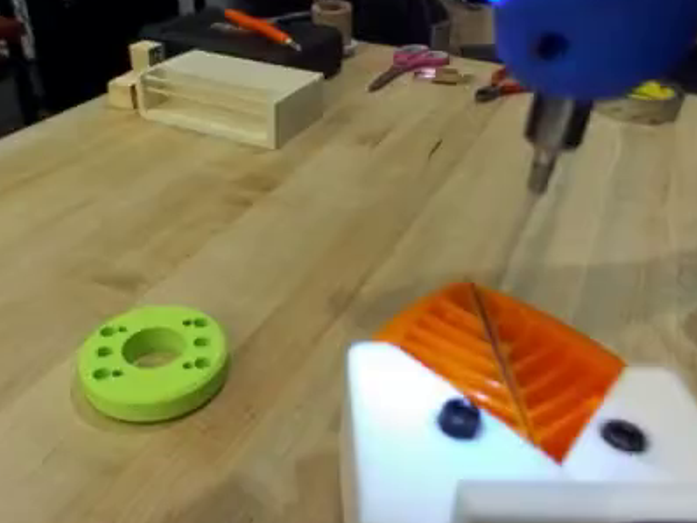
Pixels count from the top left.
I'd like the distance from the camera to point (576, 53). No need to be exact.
4 inches
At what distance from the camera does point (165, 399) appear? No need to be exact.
14 inches
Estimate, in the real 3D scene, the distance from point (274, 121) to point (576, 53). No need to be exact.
22 inches
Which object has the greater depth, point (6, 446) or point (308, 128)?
Point (308, 128)
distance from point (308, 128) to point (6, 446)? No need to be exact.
19 inches
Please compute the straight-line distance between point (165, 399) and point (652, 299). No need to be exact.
14 inches
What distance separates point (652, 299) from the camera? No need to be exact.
19 inches
